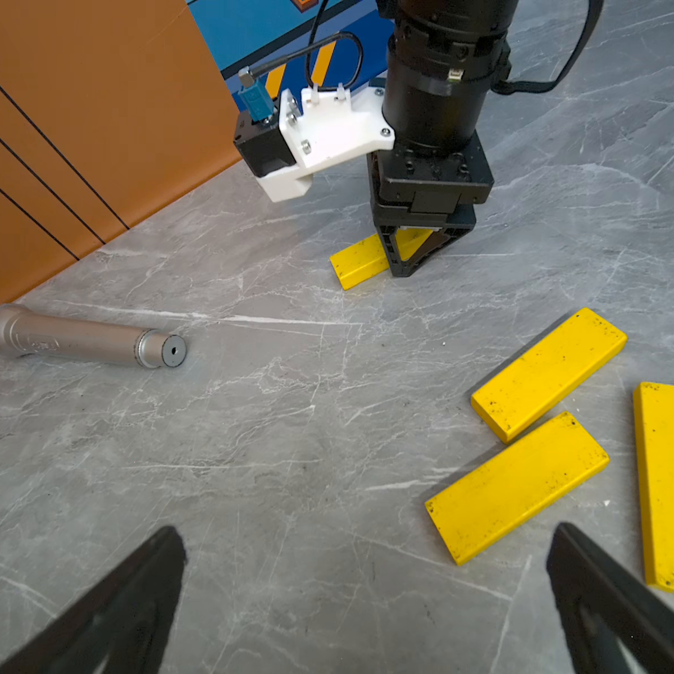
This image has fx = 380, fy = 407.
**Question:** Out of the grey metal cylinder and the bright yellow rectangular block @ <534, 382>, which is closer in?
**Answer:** bright yellow rectangular block

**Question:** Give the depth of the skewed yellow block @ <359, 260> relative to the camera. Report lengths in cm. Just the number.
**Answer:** 30.7

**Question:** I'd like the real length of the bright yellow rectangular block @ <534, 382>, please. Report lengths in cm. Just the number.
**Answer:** 9.3

